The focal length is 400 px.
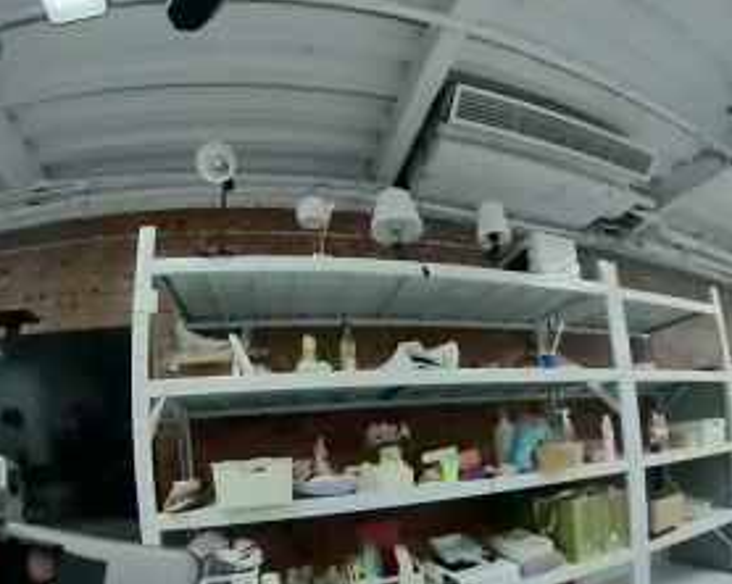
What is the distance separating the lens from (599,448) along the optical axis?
1.560 meters

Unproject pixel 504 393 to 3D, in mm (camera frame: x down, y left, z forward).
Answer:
(518, -746, 2018)

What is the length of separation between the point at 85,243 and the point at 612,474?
3.010 meters

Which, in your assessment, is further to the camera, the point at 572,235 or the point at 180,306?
the point at 572,235

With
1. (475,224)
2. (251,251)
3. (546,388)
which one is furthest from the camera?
(475,224)

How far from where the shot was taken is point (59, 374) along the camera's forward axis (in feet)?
4.277

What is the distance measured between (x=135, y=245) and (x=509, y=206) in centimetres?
211.7

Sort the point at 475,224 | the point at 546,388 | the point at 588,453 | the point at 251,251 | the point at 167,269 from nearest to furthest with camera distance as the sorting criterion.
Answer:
1. the point at 167,269
2. the point at 588,453
3. the point at 546,388
4. the point at 251,251
5. the point at 475,224

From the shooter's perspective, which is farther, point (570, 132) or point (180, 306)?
point (570, 132)

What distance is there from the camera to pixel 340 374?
1.324m

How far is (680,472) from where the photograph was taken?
1.986 m

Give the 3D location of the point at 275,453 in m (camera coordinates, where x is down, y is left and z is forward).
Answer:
(0.733, 0.444, 1.748)

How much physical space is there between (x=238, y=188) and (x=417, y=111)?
0.967 meters

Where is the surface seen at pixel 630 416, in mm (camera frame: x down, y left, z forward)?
(501, -1217, 1531)

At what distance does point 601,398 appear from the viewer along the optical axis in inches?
89.54

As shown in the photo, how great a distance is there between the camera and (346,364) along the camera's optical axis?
1420mm

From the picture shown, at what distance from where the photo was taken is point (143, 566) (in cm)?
15.2

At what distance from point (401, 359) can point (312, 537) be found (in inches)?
38.70

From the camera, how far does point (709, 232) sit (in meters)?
3.159

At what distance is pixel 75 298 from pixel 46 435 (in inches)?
35.33

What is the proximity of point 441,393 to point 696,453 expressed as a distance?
144.3 centimetres

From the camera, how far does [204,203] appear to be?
219.4 centimetres

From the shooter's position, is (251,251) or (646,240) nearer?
(251,251)
